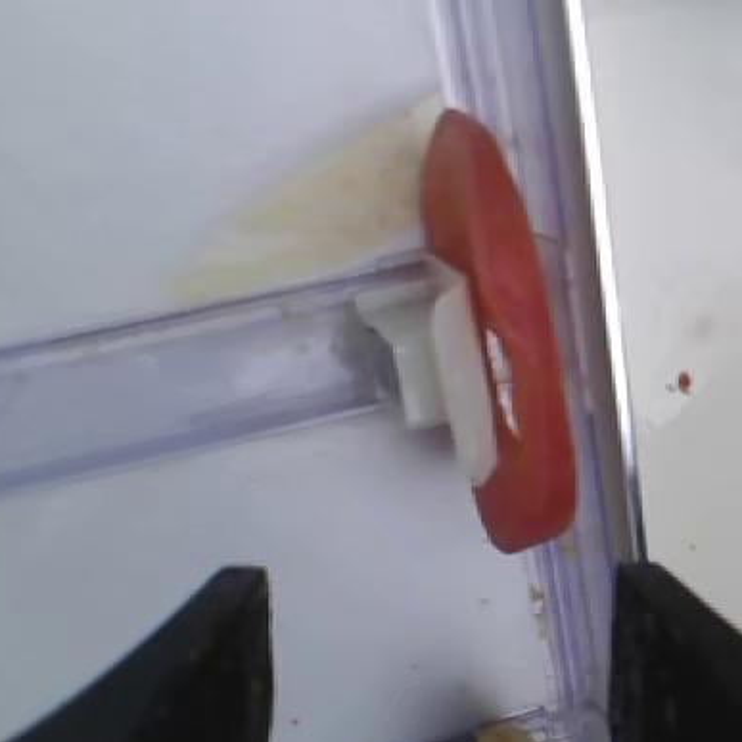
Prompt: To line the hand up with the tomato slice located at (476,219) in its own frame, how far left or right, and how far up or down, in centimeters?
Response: The gripper should go 0.7cm to the right and 4.0cm up.

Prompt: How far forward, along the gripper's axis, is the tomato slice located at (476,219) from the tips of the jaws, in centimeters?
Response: 7.5cm.

